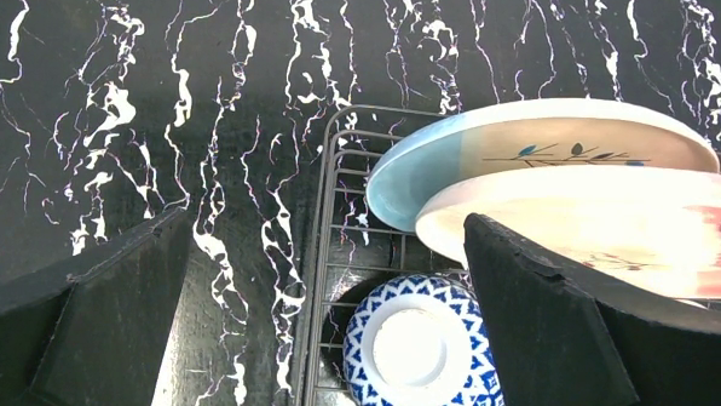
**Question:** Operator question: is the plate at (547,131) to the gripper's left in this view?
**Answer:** No

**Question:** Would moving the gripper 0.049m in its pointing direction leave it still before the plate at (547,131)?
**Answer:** Yes

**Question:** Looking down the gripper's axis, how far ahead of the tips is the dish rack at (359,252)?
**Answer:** About 0.117m

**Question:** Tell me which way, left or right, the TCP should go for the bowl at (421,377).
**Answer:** Right

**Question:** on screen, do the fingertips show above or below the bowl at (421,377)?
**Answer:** Above

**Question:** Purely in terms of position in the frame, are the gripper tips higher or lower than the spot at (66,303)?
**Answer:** Higher

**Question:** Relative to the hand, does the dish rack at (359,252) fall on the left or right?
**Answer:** Right

